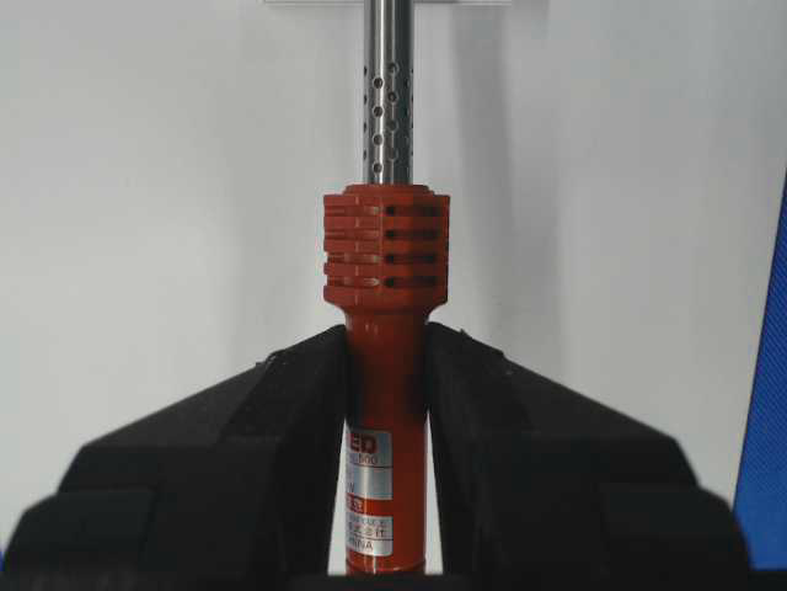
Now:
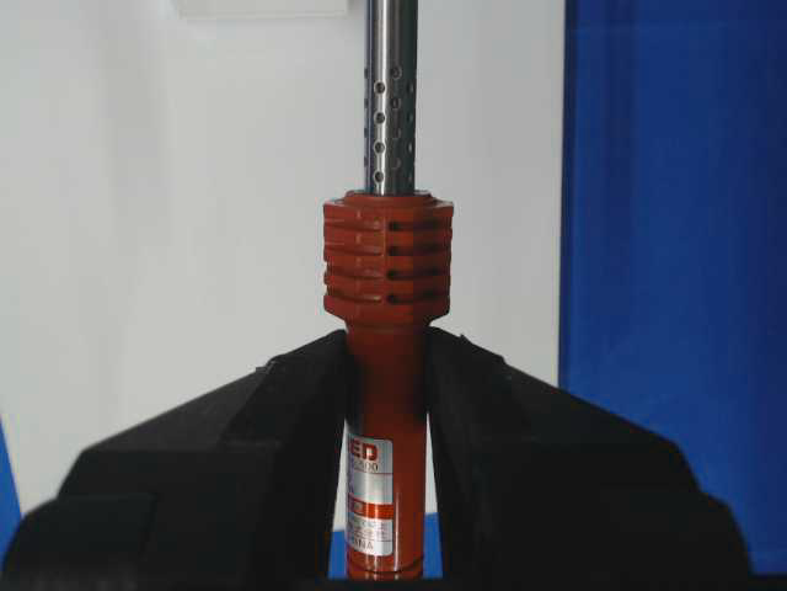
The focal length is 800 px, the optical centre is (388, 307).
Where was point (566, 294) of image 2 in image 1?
[760, 391]
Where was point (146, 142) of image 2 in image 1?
[208, 170]
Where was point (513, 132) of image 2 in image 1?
[718, 172]
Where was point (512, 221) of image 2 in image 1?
[701, 293]
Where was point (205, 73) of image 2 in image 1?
[296, 76]
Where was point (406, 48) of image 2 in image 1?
moved
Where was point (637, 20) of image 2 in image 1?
out of view
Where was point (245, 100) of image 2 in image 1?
[349, 116]
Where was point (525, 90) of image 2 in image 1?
[743, 115]
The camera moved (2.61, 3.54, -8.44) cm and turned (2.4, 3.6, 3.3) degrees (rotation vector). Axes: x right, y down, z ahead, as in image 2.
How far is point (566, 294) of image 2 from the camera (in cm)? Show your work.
Match in image 1: (760, 391)
Lens distortion: small
Corrected for the turn = (760, 391) rotated by (-2.4, -3.6, -3.3) degrees = (707, 403)
Parallax in x = 707 − 566 = 141 px
Pixels from centre = 707 − 388 = 319 px
Depth = (focal length × move right − pixels from centre × move ahead) / parallax = (800 × 2.61 − 319 × (-8.44)) / 141 = (2088 − (-2692.36)) / 141 = 4780.36 / 141 = 33.9 cm
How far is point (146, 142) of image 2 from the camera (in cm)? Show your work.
Match in image 1: (208, 170)
Lens distortion: small
Corrected for the turn = (208, 170) rotated by (-2.4, -3.6, -3.3) degrees = (149, 214)
Parallax in y = 214 − 142 = 72 px
Pixels from centre = 214 − 307 = -93 px
Depth = (focal length × move down − pixels from centre × move ahead) / parallax = (800 × 3.54 − (-93) × (-8.44)) / 72 = (2832 − 784.92) / 72 = 2047.08 / 72 = 28.4 cm
